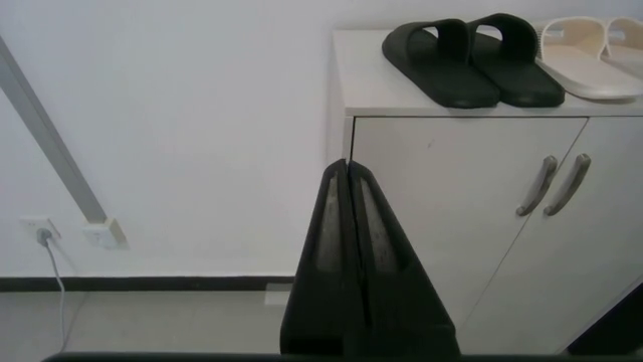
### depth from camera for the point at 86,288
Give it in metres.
0.873 m

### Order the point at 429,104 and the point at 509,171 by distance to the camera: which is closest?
the point at 429,104

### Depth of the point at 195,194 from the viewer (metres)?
0.687 m

